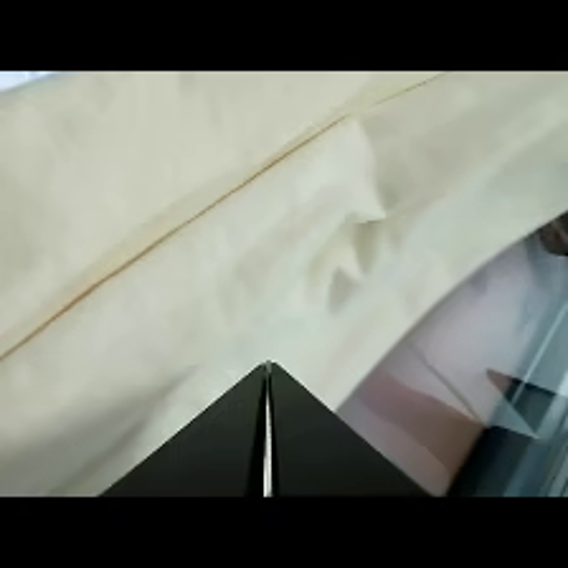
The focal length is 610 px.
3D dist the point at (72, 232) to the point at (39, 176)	1in
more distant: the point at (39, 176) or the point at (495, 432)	the point at (495, 432)
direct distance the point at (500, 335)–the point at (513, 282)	2in
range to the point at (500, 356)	20in
